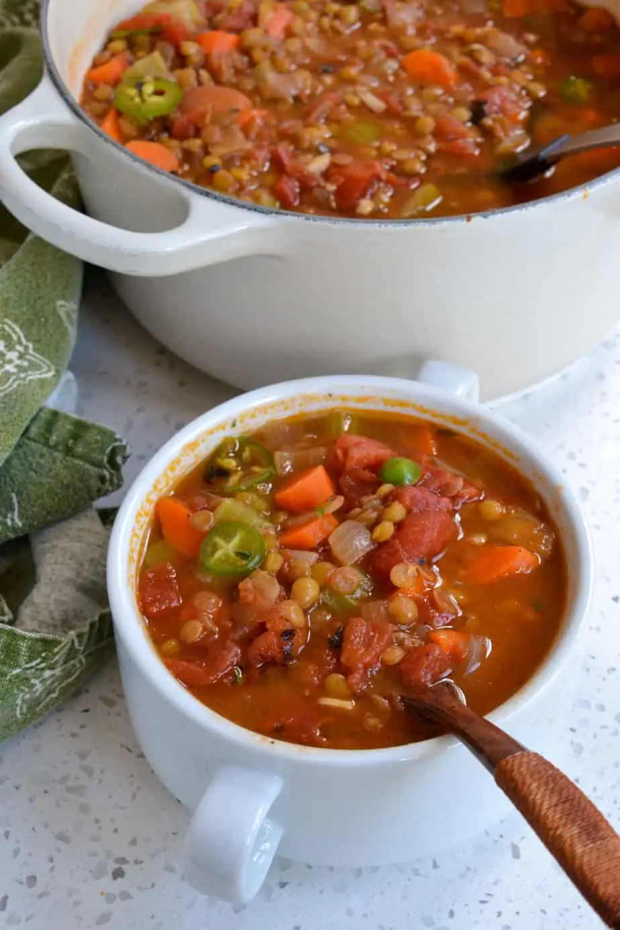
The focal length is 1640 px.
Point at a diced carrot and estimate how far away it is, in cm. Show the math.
Pixel: (500, 563)
Opposite edges: (467, 571), (537, 556)
Span in pixels = sqrt((537 - 467)^2 + (571 - 556)^2) = 72 px
Physical span: about 1.9 cm
Depth = focal length * physical span / span in pixels = 1640 * 1.9 / 72 = 43.3 cm
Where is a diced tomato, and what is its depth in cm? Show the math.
Pixel: (415, 541)
Opposite edges: (370, 566), (453, 519)
Span in pixels = sqrt((453 - 370)^2 + (566 - 519)^2) = 95 px
Physical span: about 2.5 cm
Depth = focal length * physical span / span in pixels = 1640 * 2.5 / 95 = 43.2 cm
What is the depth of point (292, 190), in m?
0.50
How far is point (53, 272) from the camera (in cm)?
50.4
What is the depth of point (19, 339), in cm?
48.5
